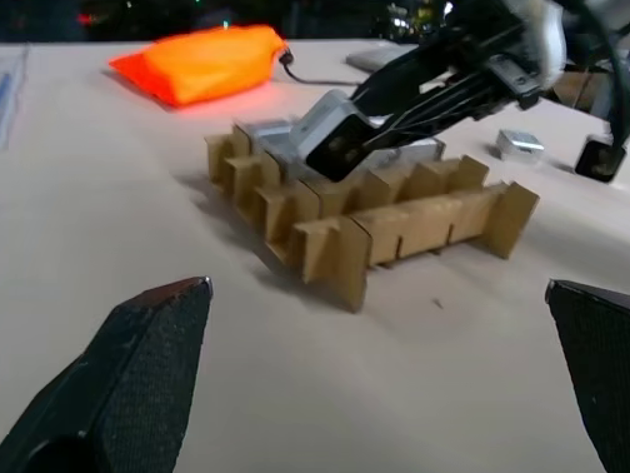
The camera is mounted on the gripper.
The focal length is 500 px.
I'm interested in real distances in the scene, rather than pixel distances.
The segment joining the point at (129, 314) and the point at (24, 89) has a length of 466 millimetres.
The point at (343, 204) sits 298 millimetres from the camera.
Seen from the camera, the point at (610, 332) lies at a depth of 77 millimetres.
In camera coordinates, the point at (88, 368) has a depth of 64 millimetres.
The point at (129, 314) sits 74 millimetres from the camera.
